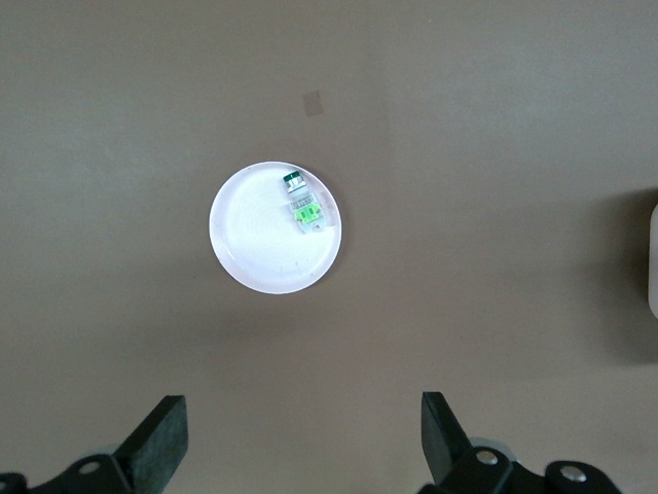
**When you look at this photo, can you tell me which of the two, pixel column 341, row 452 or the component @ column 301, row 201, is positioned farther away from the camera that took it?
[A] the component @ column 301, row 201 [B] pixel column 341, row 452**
[B]

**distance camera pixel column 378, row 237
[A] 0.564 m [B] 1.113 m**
[A]

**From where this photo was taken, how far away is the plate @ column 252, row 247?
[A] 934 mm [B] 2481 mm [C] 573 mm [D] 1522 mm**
[C]

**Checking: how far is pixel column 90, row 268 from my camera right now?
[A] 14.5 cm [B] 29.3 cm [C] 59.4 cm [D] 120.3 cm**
[C]

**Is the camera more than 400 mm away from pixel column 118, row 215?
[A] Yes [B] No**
[A]

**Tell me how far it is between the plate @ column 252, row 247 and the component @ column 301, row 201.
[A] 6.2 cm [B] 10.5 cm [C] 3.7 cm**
[B]

